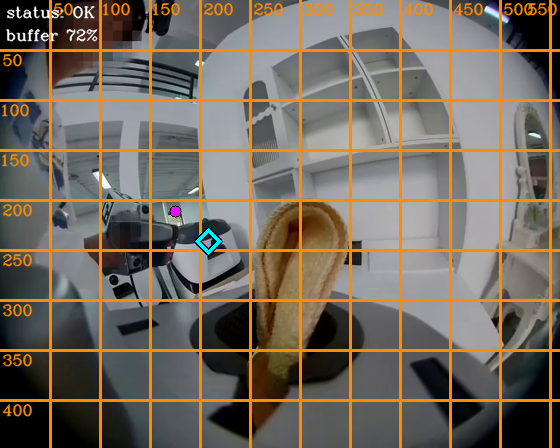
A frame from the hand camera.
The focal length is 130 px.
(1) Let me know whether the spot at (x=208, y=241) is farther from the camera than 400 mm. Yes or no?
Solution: yes
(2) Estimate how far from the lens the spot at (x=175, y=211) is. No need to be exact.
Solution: 5213 mm
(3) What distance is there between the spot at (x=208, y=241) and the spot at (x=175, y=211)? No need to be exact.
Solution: 6118 mm
